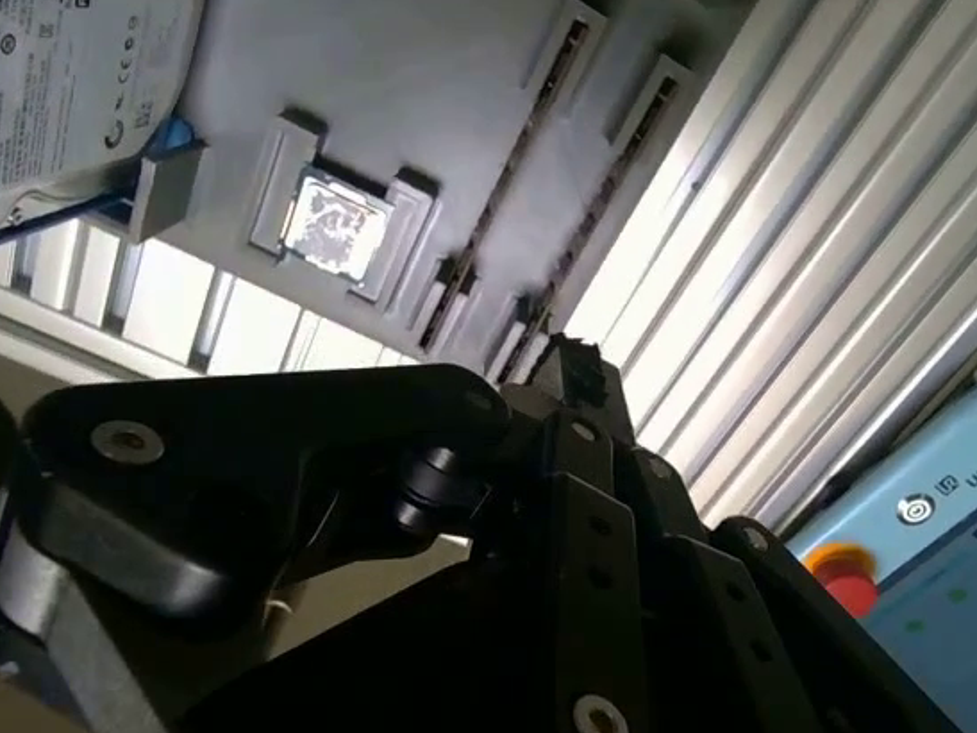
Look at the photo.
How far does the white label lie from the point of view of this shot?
About 7.8 in
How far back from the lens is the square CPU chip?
About 10.9 in
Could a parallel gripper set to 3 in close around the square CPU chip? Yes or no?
Yes
